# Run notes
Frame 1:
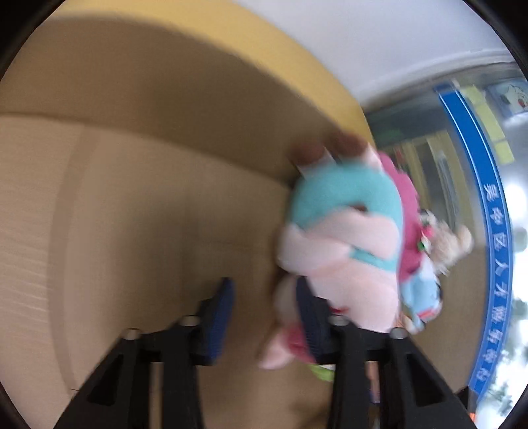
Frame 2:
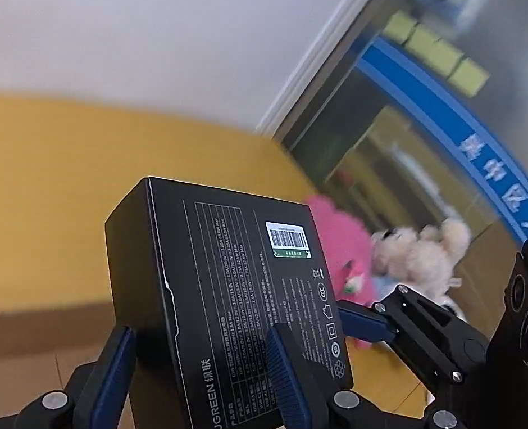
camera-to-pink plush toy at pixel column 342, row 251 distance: 0.608m.
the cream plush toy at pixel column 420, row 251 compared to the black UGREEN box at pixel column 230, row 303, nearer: The black UGREEN box.
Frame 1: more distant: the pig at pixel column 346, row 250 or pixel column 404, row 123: Pixel column 404, row 123.
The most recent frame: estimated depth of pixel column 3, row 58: 0.425m.
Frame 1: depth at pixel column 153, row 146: 0.115m.
